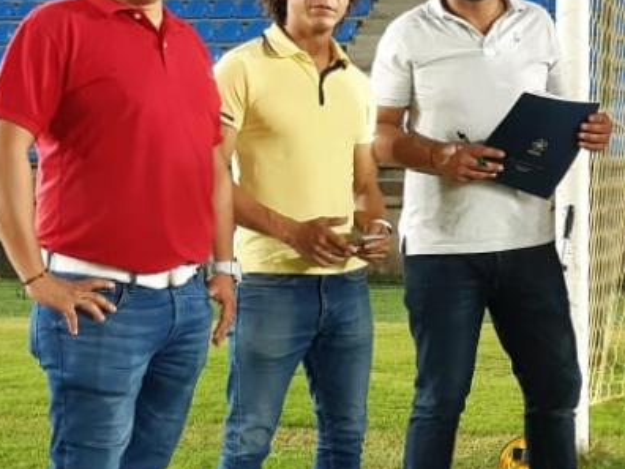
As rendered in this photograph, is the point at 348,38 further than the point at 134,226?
Yes

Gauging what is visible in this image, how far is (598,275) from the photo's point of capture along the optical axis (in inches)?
207

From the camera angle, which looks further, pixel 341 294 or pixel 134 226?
pixel 341 294

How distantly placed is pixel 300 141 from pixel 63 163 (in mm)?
690

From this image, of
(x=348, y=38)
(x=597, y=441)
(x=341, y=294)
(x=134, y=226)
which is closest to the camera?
(x=134, y=226)

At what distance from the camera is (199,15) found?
57.0 feet

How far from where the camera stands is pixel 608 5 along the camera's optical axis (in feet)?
17.2

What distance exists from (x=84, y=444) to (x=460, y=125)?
50.1 inches

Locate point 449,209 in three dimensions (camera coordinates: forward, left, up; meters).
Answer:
(3.25, -0.33, 0.06)

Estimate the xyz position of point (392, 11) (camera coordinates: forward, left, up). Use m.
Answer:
(17.39, -1.03, 2.82)

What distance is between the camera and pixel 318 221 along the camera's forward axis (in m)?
2.91

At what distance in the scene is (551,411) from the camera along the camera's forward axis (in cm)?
341

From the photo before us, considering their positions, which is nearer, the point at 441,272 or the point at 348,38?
the point at 441,272

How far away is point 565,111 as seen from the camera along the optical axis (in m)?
3.16

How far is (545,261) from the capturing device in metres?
3.31

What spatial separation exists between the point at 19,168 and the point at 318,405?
42.8 inches

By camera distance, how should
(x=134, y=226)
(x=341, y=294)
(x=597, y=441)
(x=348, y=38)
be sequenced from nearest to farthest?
(x=134, y=226) < (x=341, y=294) < (x=597, y=441) < (x=348, y=38)

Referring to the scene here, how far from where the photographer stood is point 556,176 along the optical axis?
3208 millimetres

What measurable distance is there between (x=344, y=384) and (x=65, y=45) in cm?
109

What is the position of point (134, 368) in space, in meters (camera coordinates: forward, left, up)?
(2.51, 0.32, -0.25)

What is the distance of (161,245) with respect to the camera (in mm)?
2498

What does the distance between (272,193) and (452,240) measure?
50 centimetres

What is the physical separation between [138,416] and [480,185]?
103 centimetres
